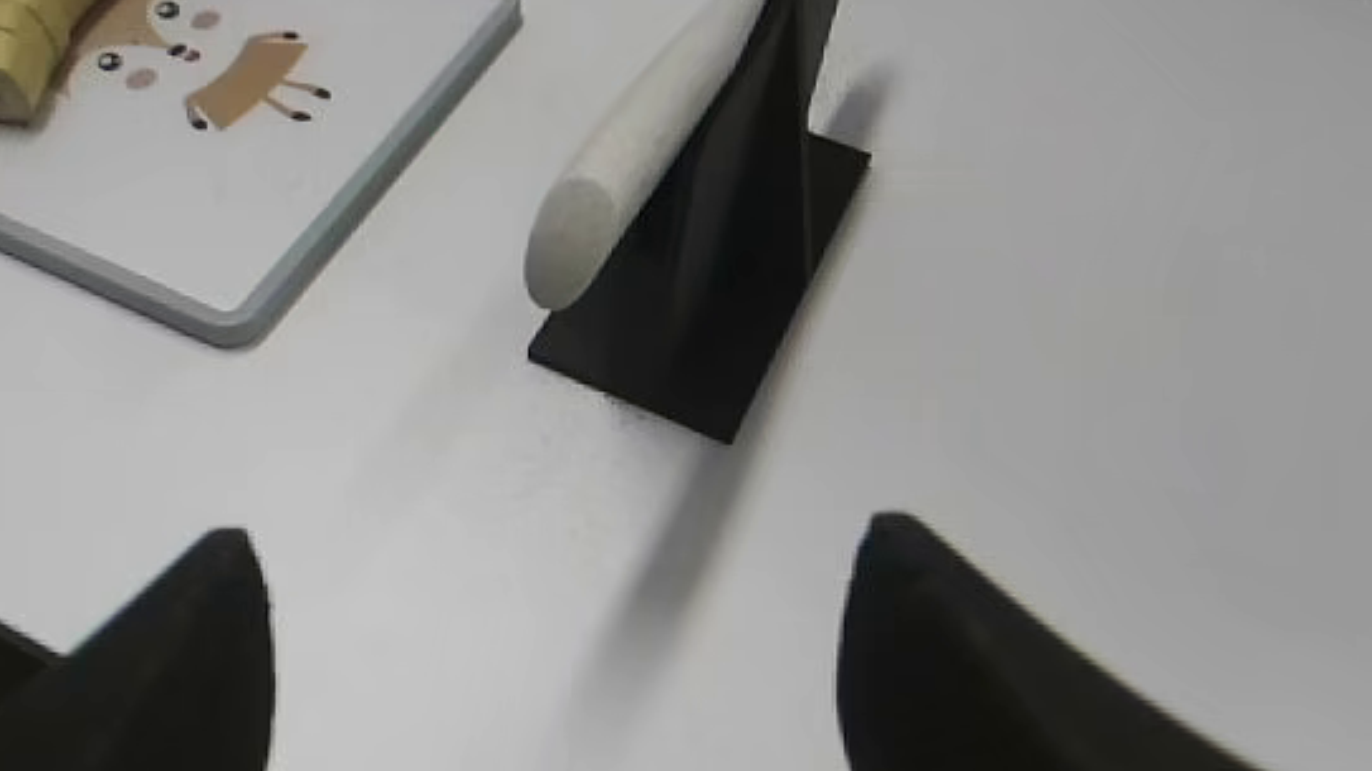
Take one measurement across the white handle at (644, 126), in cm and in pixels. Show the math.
Real size ~ 1.8 cm
Opposite edges: (615, 107), (677, 149)
Apparent size = sqrt((677 - 615)**2 + (149 - 107)**2) = 75 px
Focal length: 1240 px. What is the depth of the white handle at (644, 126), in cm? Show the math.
Depth = focal length * real size / apparent size = 1240 * 1.8 / 75 = 29.8 cm
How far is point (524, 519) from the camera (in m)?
0.397
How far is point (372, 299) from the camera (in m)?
0.448
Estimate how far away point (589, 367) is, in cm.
43.0
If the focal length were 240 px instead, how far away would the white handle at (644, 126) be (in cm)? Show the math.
Depth = focal length * real size / apparent size = 240 * 1.8 / 75 = 5.8 cm
